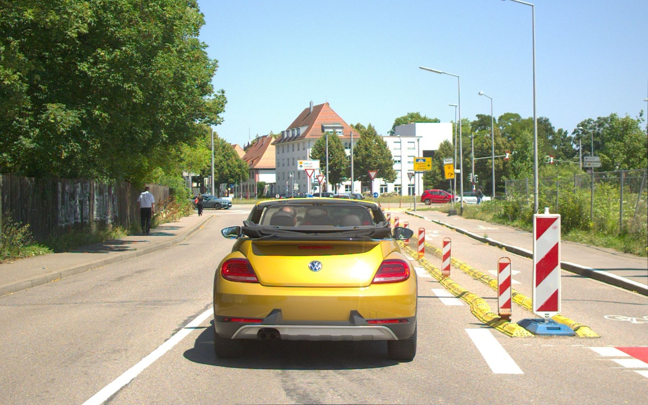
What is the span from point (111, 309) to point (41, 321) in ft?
5.03

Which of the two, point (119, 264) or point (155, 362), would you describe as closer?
point (155, 362)

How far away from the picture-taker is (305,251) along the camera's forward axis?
931 centimetres

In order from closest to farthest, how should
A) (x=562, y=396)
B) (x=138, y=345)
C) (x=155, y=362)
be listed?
(x=562, y=396) < (x=155, y=362) < (x=138, y=345)

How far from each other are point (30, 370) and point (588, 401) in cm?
482

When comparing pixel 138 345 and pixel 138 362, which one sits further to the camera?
pixel 138 345

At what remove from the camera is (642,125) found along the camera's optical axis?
58.1 metres

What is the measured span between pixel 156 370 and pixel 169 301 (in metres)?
6.92

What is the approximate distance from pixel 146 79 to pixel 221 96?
12.0 metres

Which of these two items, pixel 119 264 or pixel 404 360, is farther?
pixel 119 264

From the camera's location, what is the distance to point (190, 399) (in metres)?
8.58

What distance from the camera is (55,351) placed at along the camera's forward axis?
1128 centimetres

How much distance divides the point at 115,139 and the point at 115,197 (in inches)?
421

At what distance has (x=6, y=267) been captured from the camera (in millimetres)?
23545

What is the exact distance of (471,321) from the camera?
45.5ft

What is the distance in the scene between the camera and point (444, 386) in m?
9.33

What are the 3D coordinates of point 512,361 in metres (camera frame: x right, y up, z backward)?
(1.77, -1.50, -10.70)

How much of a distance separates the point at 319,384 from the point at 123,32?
65.7ft

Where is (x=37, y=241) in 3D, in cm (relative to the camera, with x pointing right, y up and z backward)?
(-740, -112, -3016)

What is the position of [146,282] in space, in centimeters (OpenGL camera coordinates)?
(-316, -151, -2082)

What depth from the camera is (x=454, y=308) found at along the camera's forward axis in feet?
51.1

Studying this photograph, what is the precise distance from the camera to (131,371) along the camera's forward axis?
9.88 metres

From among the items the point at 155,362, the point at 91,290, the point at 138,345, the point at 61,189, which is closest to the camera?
the point at 155,362
